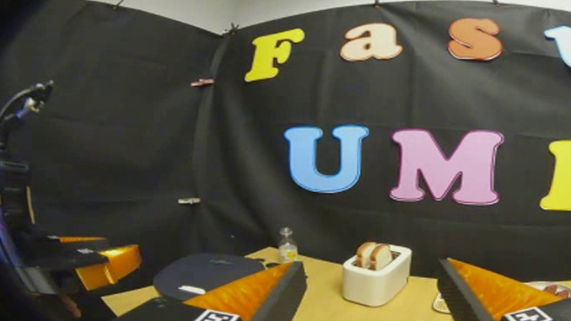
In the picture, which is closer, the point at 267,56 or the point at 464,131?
the point at 464,131

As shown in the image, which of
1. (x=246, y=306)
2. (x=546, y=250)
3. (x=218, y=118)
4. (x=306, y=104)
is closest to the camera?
(x=246, y=306)

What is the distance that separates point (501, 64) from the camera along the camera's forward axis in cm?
51.4

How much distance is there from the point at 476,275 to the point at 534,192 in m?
0.720

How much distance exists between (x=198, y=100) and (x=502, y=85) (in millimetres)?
1274

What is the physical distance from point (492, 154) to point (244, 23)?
4.341 feet

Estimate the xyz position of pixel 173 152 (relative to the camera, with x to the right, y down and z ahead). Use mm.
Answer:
(-607, -54, 1223)

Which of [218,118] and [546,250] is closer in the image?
[546,250]

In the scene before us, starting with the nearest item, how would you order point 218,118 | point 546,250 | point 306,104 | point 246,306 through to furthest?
1. point 246,306
2. point 546,250
3. point 306,104
4. point 218,118

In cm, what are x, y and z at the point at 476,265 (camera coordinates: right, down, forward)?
(58.2, 39.0, 57.3)

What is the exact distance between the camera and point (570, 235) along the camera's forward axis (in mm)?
357

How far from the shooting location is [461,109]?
610mm

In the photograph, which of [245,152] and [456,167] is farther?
[245,152]

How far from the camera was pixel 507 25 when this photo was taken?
47.1 cm

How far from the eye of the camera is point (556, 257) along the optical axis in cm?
38.4

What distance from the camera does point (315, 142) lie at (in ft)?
3.078

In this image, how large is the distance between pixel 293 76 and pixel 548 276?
4.269 ft

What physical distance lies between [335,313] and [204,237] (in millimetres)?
879

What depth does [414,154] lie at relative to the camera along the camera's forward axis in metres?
0.705

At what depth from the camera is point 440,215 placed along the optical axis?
65.9 cm

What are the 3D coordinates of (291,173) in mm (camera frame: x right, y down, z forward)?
(23, 56, 1010)

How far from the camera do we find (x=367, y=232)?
81.7 centimetres

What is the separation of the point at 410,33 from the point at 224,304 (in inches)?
36.93
